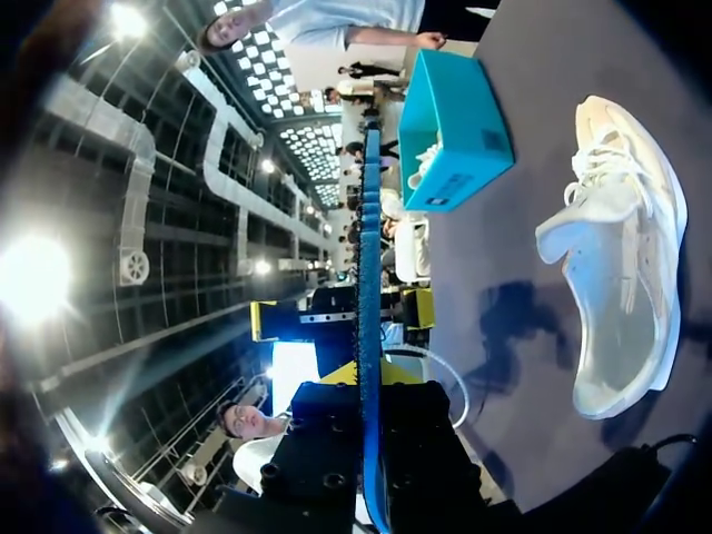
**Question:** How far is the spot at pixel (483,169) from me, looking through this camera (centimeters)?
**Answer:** roughly 37 centimeters

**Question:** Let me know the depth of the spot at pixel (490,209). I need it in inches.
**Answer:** roughly 17 inches

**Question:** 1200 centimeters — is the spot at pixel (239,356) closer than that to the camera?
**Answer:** yes

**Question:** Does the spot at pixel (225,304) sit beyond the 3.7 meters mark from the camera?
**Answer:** yes

